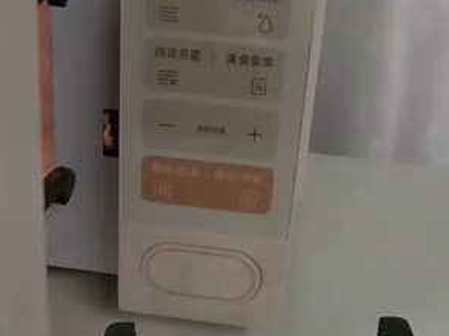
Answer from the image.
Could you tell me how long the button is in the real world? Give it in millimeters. approx. 56 millimetres
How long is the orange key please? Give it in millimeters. approx. 59 millimetres
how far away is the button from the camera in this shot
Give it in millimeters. approx. 286 millimetres
